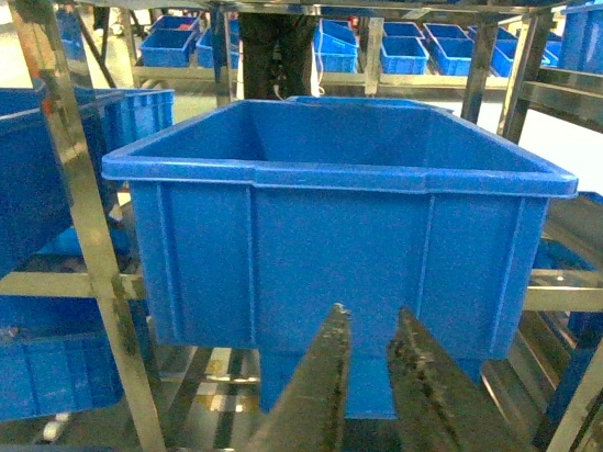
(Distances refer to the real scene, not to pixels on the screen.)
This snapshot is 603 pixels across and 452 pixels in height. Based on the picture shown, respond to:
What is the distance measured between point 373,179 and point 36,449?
0.822 meters

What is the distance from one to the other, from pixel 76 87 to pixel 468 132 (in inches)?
17.24

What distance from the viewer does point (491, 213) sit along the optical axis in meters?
0.315

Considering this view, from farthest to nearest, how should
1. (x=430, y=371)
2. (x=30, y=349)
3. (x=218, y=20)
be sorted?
(x=218, y=20) > (x=30, y=349) > (x=430, y=371)

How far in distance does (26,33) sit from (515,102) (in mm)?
1017

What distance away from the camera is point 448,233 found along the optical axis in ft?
1.058

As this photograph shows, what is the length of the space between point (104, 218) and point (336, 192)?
0.295 metres

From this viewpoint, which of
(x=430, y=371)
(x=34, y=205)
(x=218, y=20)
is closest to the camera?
(x=430, y=371)

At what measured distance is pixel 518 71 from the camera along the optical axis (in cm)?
101.8

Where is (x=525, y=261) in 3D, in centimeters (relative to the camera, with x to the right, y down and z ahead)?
(17.2, 2.8, 32.9)

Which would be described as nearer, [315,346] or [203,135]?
[315,346]

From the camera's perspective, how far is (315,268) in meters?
0.345

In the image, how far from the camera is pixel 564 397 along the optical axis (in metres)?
0.659

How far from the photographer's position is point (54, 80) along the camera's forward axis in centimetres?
41.8

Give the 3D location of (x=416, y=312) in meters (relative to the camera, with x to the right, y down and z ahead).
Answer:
(0.093, 0.070, 0.352)

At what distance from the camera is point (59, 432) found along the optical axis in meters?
0.826

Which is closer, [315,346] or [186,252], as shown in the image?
[315,346]

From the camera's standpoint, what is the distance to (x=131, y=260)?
0.550m

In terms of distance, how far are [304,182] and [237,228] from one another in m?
0.069

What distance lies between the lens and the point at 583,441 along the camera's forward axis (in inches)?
28.96

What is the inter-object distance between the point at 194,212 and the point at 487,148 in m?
0.322

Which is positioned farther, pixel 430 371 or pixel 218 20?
pixel 218 20

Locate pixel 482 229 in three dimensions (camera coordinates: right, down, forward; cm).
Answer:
(13.5, 0.3, 32.1)
